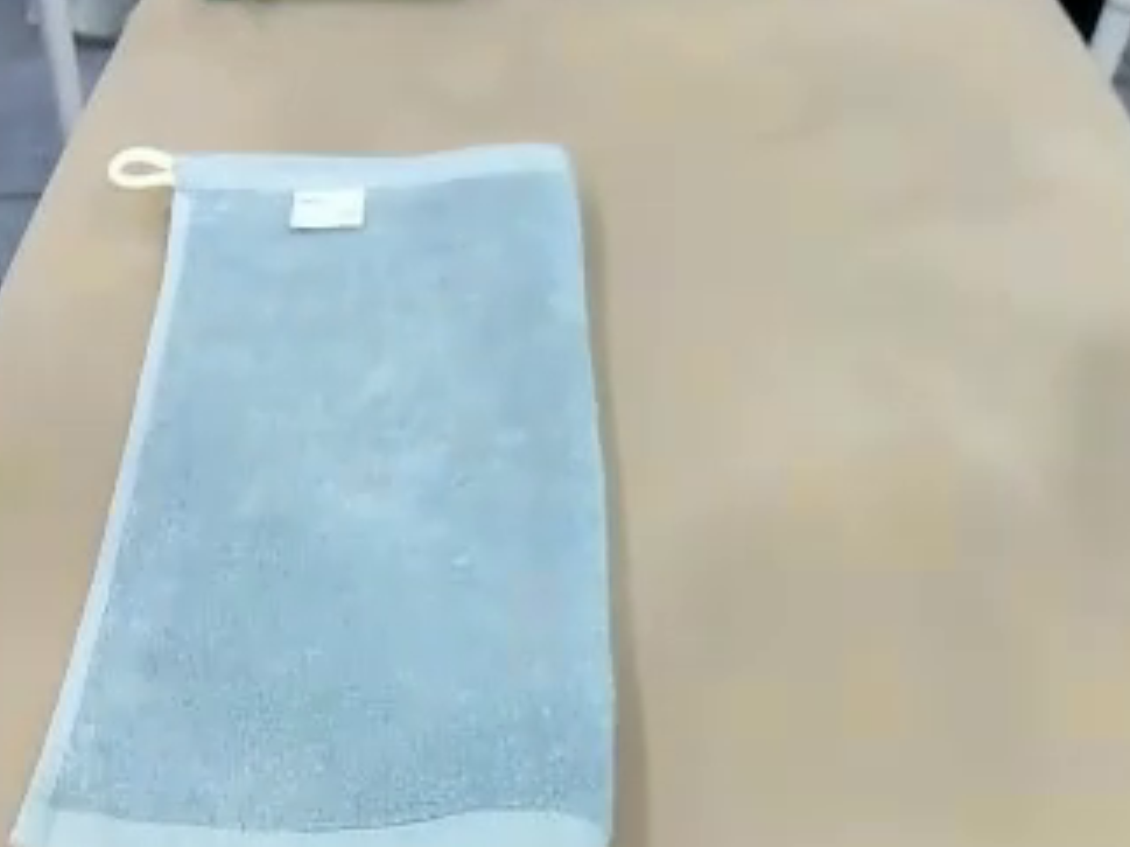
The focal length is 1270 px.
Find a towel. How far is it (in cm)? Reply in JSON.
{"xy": [337, 691], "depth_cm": 40.6}
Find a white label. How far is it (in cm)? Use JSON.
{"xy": [323, 211], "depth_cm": 55.5}
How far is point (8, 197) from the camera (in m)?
1.995
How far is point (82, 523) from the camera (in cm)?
44.9
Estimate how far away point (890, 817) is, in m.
0.387
